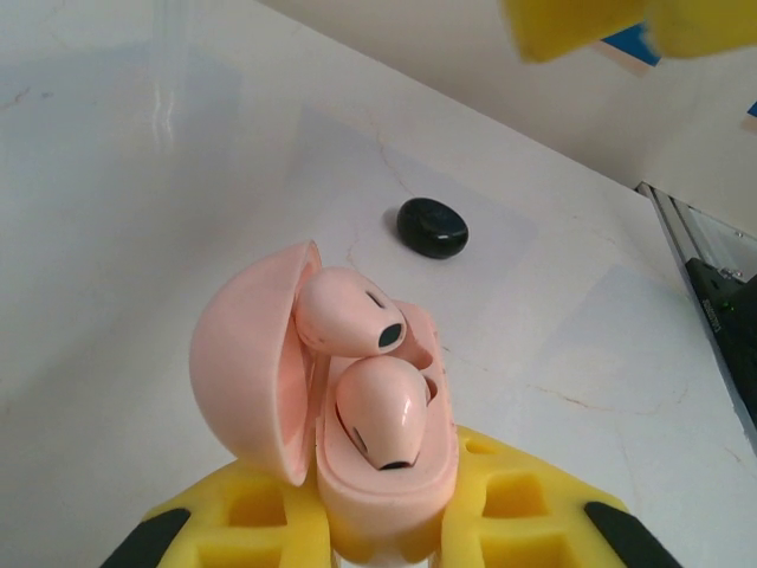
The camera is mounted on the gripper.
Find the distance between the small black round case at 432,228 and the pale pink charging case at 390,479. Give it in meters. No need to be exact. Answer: 0.24 meters
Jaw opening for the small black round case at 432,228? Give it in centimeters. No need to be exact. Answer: 5 centimeters
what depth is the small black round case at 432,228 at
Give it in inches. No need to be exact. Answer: 12 inches
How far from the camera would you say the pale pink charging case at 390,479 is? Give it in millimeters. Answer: 59 millimeters
